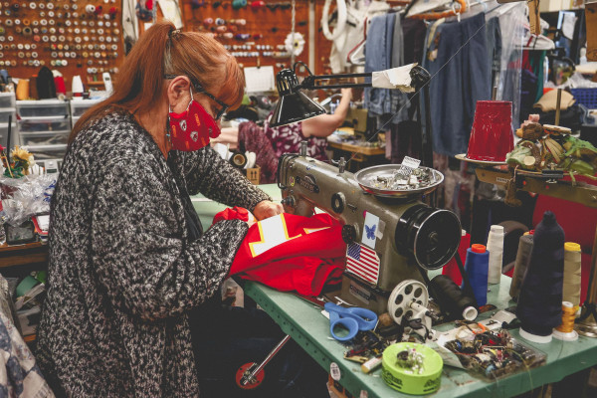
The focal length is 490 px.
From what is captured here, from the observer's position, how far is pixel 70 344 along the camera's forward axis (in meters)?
1.34

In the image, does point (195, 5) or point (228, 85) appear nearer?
point (228, 85)

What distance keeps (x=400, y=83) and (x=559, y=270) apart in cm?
62

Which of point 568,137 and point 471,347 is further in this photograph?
point 568,137

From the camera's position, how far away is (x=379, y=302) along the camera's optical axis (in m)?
1.27

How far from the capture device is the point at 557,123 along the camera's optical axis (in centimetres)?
159

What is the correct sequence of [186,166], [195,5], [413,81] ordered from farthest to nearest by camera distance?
1. [195,5]
2. [186,166]
3. [413,81]

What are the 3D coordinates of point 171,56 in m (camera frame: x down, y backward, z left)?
(-0.42, -1.42, 0.37)

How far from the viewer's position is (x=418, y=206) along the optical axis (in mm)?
1232

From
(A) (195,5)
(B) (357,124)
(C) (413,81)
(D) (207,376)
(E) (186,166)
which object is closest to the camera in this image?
(C) (413,81)

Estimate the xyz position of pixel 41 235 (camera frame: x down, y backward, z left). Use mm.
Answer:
(163, -2184, 1153)

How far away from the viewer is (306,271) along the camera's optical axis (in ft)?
4.78

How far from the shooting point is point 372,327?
1.20m

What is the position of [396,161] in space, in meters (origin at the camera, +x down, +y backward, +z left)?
(-0.31, -4.08, -0.82)

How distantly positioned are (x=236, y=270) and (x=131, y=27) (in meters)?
4.63

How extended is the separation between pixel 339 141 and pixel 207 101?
3363 millimetres

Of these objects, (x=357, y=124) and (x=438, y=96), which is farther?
(x=357, y=124)

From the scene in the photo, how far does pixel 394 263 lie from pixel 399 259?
0.05 feet

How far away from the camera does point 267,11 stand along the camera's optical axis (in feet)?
19.7

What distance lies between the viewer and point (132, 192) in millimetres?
1223

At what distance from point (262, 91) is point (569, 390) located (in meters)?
5.03

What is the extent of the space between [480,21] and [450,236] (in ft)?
8.36

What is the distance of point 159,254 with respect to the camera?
1237mm
